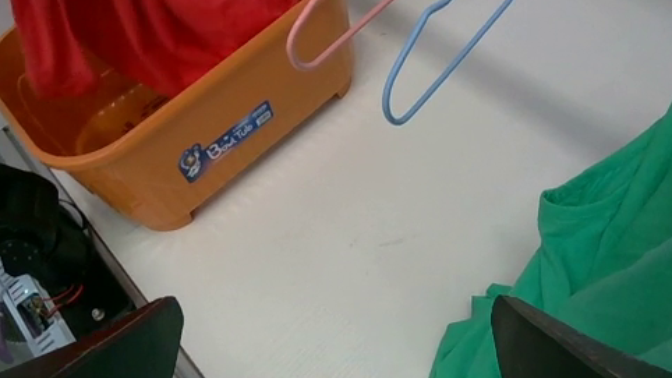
<question>After a top-bottom mirror of this image, would the part of the green garment at (658, 258) sit in the right or left half?
1. left
2. right</question>
<answer>2</answer>
<question>Which way should the wrist camera pan, left or right, to push the green garment at (658, 258) out of the image soonest?
1. right
2. left</question>
<answer>2</answer>
<question>To move the orange basket at (152, 154) toward the frame edge it is already nearest, should the wrist yaw right or left?
1. left
2. right</question>
<answer>2</answer>
